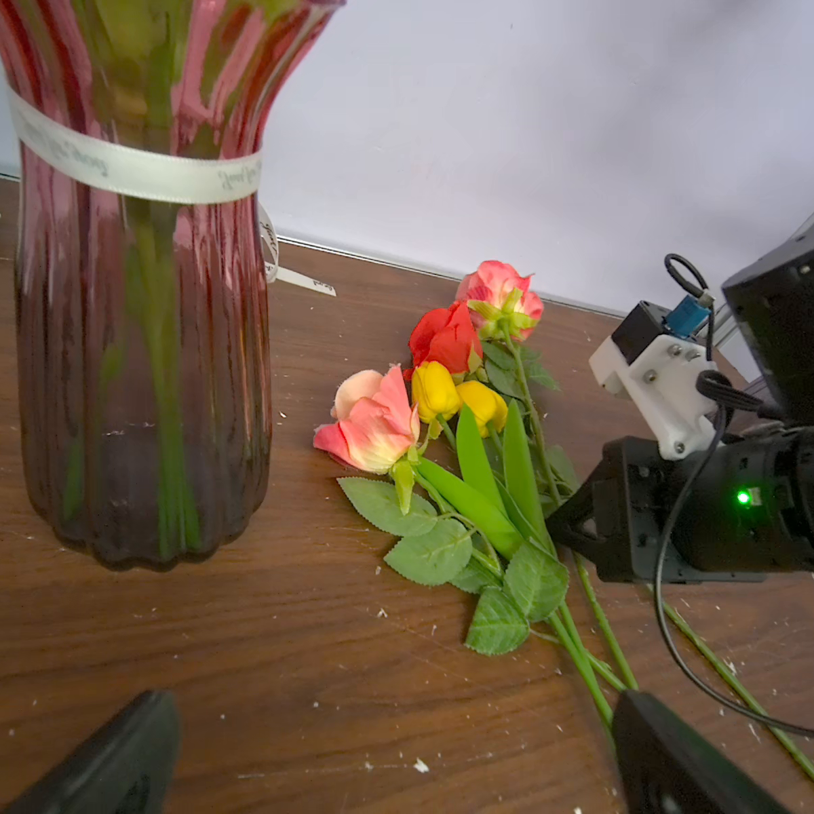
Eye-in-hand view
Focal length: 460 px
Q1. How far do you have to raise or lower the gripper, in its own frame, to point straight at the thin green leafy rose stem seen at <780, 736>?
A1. down: 19.5 centimetres

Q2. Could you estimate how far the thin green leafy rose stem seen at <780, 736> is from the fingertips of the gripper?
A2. 33.4 centimetres

